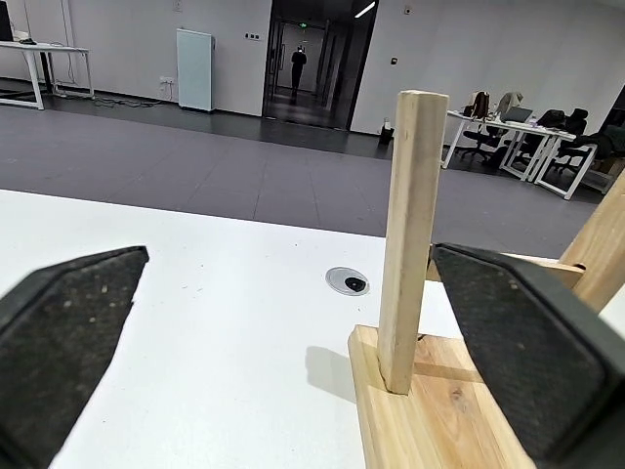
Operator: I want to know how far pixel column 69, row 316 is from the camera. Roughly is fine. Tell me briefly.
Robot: Pixel column 69, row 316 sits about 7cm away.
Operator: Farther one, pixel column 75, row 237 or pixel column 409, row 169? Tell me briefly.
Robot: Pixel column 75, row 237, I'd say.
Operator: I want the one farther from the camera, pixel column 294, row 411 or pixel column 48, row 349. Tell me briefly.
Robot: pixel column 294, row 411
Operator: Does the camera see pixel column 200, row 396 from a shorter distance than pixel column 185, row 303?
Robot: yes
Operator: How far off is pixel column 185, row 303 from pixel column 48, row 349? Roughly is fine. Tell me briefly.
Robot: Looks like 26cm.
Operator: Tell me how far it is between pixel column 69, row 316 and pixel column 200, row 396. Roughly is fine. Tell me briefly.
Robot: My estimate is 19cm.
